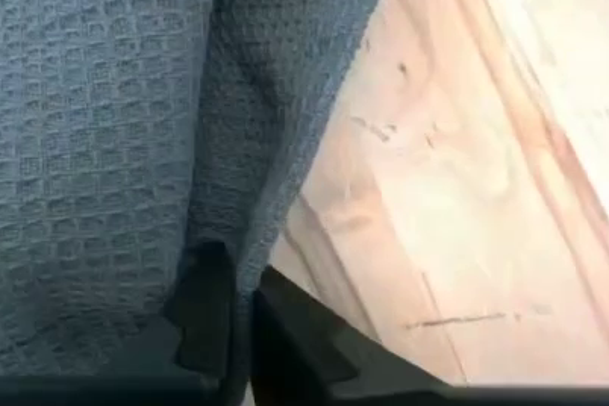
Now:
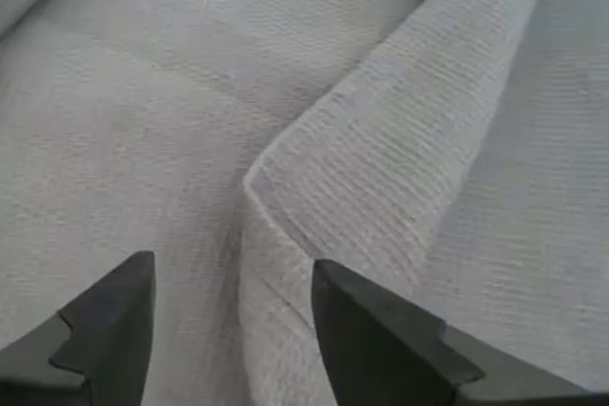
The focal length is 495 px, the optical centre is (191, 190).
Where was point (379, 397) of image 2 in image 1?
on the gripper
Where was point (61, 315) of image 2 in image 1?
on the gripper
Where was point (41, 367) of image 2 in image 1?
on the gripper
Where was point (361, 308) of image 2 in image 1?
on the gripper
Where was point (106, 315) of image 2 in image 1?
on the gripper
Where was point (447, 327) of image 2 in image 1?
on the gripper
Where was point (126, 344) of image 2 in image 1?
on the gripper
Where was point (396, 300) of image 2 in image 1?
on the gripper
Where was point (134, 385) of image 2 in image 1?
on the gripper
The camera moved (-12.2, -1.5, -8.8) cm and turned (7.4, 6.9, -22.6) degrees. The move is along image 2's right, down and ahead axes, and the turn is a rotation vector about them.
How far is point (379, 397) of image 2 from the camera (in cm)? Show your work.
Same point in image 1: it moves with the camera, so can't triangulate
Depth ≈ 7.6 cm
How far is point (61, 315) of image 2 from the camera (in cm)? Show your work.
Same point in image 1: it moves with the camera, so can't triangulate
Depth ≈ 7.4 cm
